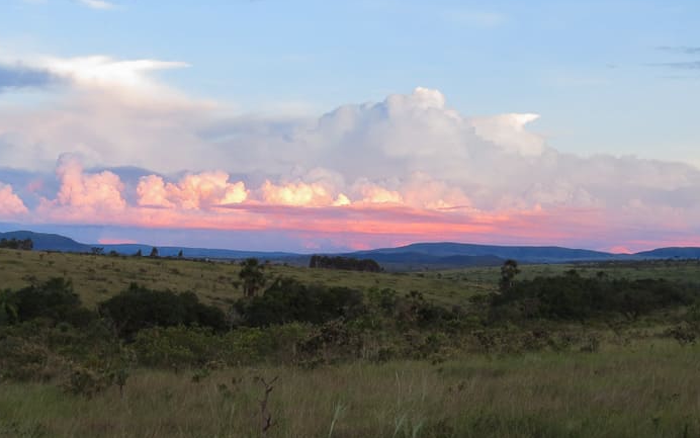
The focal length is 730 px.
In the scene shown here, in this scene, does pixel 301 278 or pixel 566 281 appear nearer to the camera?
pixel 566 281

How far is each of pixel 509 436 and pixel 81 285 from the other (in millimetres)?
40784

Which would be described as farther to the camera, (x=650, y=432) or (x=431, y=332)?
(x=431, y=332)

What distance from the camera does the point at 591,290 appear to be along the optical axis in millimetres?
43759

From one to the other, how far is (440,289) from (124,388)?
178ft

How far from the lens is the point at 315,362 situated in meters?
14.0

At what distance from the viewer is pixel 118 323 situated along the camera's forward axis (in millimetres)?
29736

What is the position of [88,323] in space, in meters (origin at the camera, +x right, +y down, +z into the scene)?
(-10.04, 4.02, 27.44)

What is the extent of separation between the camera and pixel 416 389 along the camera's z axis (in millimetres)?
8153

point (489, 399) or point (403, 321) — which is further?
point (403, 321)

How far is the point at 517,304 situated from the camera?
37.1 metres

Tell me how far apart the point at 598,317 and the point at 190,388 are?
32.2 meters

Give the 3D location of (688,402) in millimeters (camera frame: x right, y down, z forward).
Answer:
(3336, 1815, 7580)

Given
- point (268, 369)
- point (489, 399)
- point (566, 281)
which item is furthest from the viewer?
point (566, 281)

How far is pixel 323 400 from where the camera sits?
8.35 meters

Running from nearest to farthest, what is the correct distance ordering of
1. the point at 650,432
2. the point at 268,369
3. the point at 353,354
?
the point at 650,432 → the point at 268,369 → the point at 353,354

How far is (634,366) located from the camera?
38.4 feet

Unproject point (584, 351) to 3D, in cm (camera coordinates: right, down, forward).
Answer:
(480, 273, 1558)

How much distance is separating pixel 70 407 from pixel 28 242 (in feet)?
244

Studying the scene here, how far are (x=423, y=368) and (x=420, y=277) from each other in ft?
215

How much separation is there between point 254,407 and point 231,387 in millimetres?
2470

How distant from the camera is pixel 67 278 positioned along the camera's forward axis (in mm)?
44409

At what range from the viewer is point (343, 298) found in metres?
38.8
